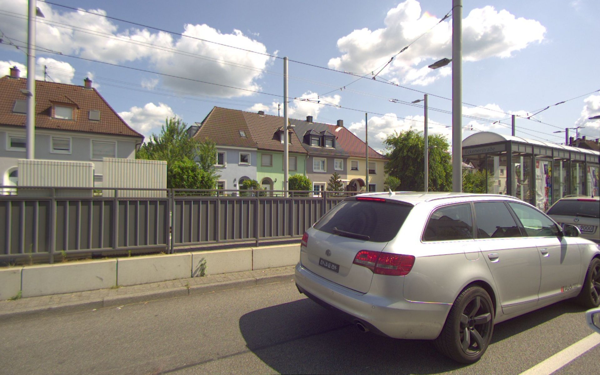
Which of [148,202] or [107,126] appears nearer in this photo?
[148,202]

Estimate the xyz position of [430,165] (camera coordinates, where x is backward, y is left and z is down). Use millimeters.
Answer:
(-39731, -16593, -3038)

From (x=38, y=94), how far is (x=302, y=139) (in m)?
25.4

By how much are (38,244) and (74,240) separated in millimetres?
372

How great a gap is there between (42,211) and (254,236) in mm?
2934

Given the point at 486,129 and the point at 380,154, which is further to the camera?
the point at 380,154

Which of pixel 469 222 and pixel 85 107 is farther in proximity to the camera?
pixel 85 107

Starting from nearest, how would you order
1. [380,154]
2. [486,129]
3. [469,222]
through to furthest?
1. [469,222]
2. [486,129]
3. [380,154]

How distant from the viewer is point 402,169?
41943mm

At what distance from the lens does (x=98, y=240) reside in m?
4.24

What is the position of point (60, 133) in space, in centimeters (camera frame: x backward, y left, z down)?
(-2461, 1932, -433)

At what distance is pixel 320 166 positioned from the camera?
125 feet

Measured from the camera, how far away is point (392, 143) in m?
42.7

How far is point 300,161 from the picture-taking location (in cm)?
3593

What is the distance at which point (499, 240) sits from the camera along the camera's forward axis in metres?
3.31

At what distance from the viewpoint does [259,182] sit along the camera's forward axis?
33.4 metres

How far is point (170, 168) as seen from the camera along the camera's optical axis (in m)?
24.4

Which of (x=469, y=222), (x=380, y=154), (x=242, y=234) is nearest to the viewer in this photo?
(x=469, y=222)

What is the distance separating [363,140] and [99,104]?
31591 millimetres

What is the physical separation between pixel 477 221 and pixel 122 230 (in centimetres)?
473

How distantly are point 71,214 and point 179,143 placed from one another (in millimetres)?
24821

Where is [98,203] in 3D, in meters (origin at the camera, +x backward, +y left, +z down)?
(-4.26, 2.82, 0.19)

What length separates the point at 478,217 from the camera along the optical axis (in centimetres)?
358
